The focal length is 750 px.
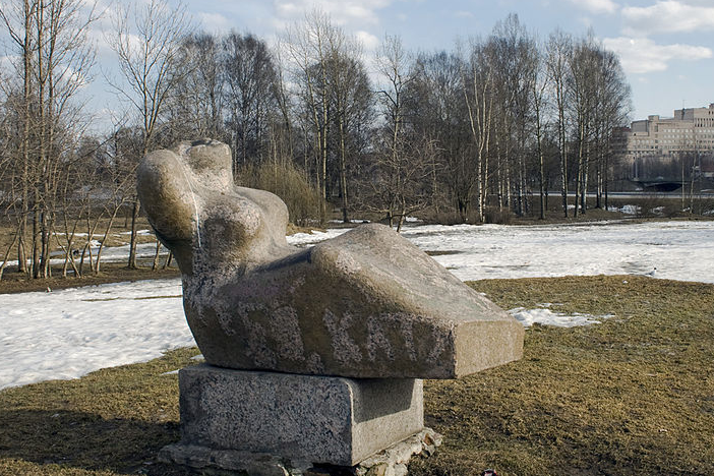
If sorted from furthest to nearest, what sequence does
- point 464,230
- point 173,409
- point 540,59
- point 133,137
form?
1. point 540,59
2. point 464,230
3. point 133,137
4. point 173,409

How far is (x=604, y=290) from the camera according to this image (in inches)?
479

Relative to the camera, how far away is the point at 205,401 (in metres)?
4.67

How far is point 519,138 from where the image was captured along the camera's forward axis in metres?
45.7

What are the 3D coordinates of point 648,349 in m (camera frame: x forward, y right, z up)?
(7.92, 3.10, -1.18)

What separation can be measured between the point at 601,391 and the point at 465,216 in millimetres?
30144

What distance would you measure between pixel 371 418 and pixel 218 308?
1.10 metres

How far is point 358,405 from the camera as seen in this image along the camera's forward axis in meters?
4.18

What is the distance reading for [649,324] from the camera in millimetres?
9266

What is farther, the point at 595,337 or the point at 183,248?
the point at 595,337

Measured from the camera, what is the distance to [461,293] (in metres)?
4.39

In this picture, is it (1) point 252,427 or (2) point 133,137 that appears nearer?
(1) point 252,427

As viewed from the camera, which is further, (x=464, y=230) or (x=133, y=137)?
(x=464, y=230)

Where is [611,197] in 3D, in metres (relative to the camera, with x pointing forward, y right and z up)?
(63.63, 21.95, 3.45)

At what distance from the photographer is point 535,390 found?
6.13m

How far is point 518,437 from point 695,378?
246cm

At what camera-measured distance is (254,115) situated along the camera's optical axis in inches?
2100

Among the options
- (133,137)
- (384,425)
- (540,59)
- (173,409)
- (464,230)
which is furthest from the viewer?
(540,59)

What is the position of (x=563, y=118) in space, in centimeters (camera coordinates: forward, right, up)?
(4492, 1262, 728)

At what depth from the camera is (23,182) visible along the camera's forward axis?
16.3 meters

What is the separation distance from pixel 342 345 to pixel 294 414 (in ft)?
1.84

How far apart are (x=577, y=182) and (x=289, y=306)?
42975mm

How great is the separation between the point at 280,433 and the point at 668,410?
3.03 meters
